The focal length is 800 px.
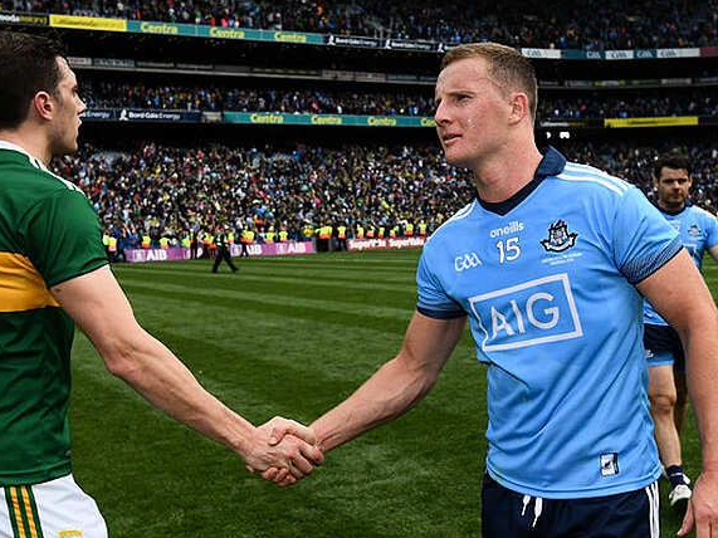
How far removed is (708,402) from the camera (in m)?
2.42

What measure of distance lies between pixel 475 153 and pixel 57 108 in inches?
57.2

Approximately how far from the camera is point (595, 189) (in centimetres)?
266

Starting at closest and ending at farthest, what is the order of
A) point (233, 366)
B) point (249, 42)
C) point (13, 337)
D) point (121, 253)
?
point (13, 337) < point (233, 366) < point (121, 253) < point (249, 42)

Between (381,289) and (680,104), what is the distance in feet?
182

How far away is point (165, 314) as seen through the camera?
15795 millimetres

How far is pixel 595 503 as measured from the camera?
2564 millimetres

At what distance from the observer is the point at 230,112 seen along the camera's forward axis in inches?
1988

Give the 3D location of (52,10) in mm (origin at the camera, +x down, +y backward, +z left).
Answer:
(-14867, -44659, 17623)

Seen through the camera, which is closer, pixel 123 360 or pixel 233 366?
pixel 123 360

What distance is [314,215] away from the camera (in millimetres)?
47805

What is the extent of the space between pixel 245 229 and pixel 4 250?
1664 inches

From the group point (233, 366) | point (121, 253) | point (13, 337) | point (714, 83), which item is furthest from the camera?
point (714, 83)

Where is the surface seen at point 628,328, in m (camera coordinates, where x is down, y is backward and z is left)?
(0.19, -2.66, -0.87)

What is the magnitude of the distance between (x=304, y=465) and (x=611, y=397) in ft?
4.39

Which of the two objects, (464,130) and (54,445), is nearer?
(54,445)

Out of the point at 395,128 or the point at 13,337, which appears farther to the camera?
the point at 395,128

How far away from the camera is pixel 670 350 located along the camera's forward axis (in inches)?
220

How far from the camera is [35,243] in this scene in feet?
7.51

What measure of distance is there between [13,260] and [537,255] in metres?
1.66

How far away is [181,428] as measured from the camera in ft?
25.1

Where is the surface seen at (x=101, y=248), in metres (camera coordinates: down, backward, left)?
(-0.06, -2.34, 0.77)

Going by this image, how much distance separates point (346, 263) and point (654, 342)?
25008mm
